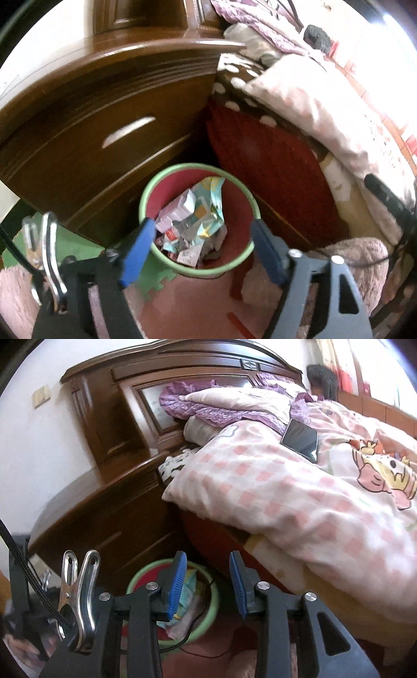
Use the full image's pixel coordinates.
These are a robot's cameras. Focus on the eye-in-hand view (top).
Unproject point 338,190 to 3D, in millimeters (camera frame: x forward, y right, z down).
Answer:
(226, 265, 25)

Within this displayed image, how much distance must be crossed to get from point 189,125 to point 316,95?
0.264 m

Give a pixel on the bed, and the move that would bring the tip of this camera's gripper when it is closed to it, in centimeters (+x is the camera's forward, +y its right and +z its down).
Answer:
(273, 166), offset (20.2, 16.2, -5.9)

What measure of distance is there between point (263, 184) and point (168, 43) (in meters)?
0.359

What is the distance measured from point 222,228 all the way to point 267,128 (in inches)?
12.07

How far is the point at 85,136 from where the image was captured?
0.491ft

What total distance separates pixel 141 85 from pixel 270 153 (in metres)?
0.276

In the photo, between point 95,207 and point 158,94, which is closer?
point 158,94

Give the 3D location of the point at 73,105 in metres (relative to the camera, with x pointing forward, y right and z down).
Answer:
(0.108, -0.127, -0.073)

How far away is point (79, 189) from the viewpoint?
195 mm

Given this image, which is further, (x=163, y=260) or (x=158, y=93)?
(x=163, y=260)

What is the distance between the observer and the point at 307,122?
200 millimetres

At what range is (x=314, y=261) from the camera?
61 millimetres

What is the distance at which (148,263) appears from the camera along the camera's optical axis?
430 mm

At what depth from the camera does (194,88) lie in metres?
0.254

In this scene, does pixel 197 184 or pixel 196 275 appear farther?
pixel 197 184

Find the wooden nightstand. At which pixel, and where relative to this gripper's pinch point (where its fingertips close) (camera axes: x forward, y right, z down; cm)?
(104, 125), offset (3.5, -12.1, -10.1)

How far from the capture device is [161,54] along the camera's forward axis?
12.2 cm

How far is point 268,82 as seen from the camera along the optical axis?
207 millimetres
